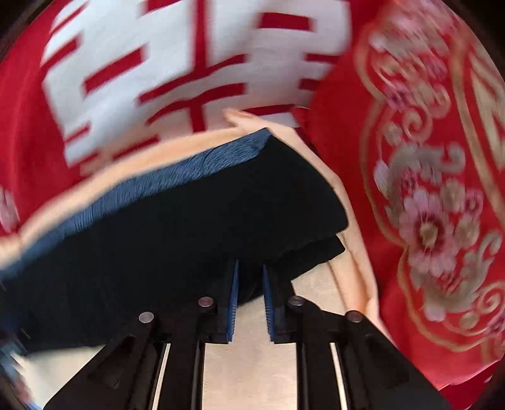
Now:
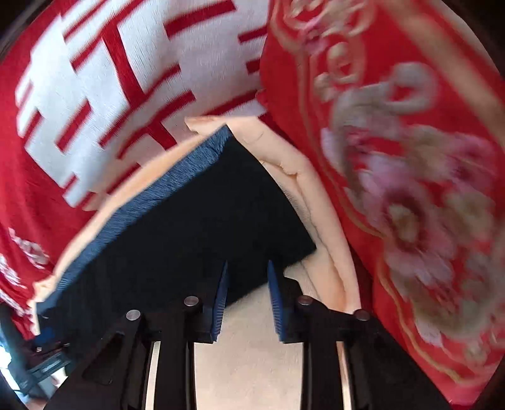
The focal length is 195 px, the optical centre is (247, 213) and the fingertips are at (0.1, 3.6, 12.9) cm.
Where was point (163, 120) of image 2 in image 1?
[208, 101]
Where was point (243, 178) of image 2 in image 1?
[279, 178]
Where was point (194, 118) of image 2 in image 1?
[235, 110]
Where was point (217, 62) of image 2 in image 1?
[279, 68]
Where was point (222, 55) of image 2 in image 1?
[287, 63]
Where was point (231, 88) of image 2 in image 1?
[279, 95]
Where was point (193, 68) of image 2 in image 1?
[258, 64]
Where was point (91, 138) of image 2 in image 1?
[126, 91]
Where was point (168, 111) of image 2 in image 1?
[216, 94]
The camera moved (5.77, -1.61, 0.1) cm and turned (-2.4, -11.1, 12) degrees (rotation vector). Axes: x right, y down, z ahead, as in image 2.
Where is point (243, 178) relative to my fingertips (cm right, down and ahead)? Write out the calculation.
In image 1: (279, 178)
Lens distortion: small
With the camera's turn undone = (279, 178) rotated by (2.4, 11.1, -12) degrees = (310, 157)
Shift in x = 310 − 243 = 67 px
Pixels from centre = 310 − 247 = 63 px
Depth = (focal length × move right − pixels from centre × move ahead) / shift = (195 × 5.77 − 63 × 0.1) / 67 = (1125.15 − 6.3) / 67 = 1118.85 / 67 = 16.7 cm
Right of the camera = (x − centre x) × depth / focal length = (243 − 247) × 16.7 / 195 = -0.3 cm
Down from the camera = (y − centre y) × depth / focal length = (178 − 213) × 16.7 / 195 = -3.0 cm
Offset = (right, down, depth) − fingertips = (-0.3, -3.0, 16.7) − (0.1, 3.6, 12.9) = (-0.4, -6.6, 3.8) cm
Between the fingers? no
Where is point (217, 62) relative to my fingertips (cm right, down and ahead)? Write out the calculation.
In image 1: (279, 68)
Lens distortion: too large to triangulate
Depth by eye ≈ 14.3 cm
Right of the camera ≈ -2.9 cm
Down from the camera ≈ -14.5 cm
Offset = (right, down, depth) − fingertips = (-2.9, -14.5, 14.3) − (0.1, 3.6, 12.9) = (-3.0, -18.1, 1.4) cm
Between the fingers? no
